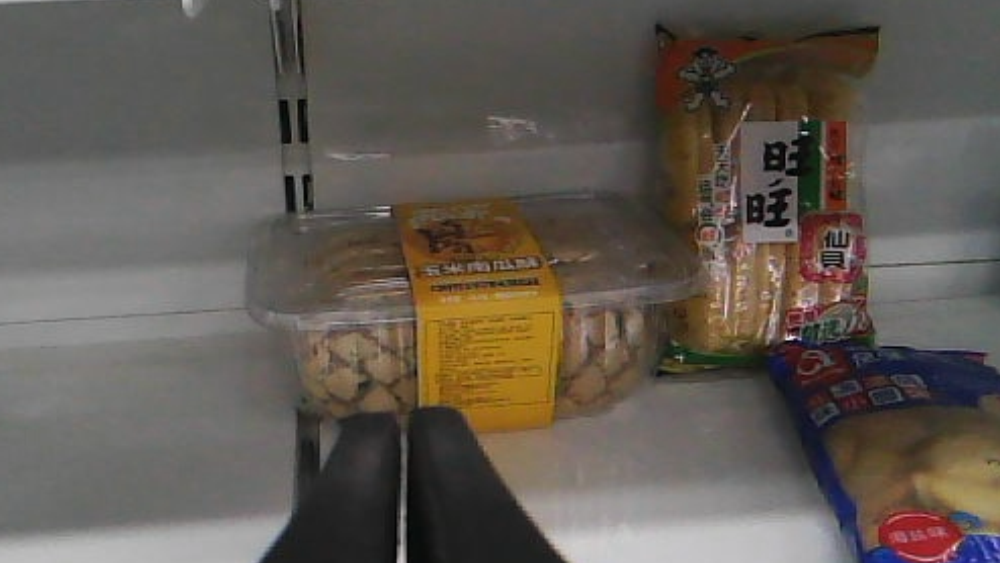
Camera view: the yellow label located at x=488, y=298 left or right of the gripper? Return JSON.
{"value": "right"}
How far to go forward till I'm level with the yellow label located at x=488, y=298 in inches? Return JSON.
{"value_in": 13.8}
